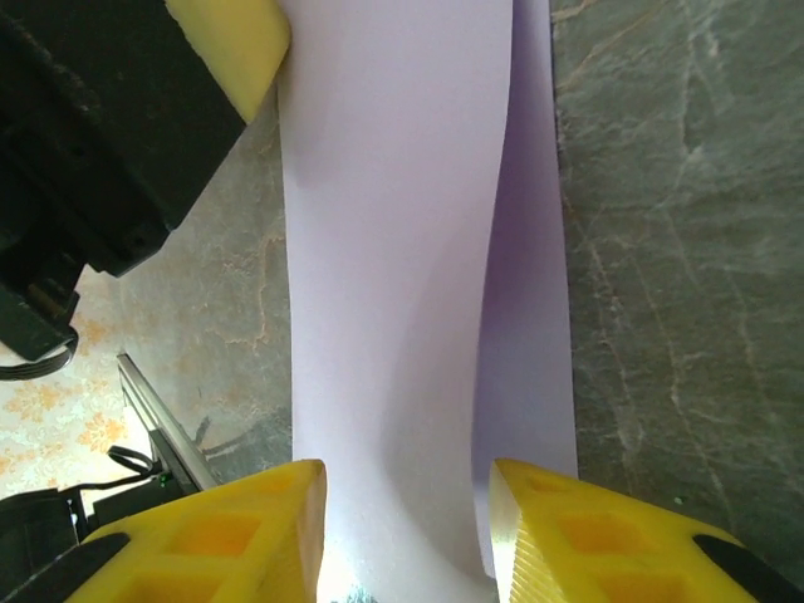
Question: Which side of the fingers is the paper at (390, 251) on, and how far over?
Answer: Left 5 millimetres.

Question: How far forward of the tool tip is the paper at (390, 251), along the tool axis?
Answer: 51 millimetres.

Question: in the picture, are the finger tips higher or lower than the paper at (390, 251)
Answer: Lower.

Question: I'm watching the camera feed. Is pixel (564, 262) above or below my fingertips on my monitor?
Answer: Above.

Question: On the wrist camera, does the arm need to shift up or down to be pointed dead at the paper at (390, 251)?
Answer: Up.

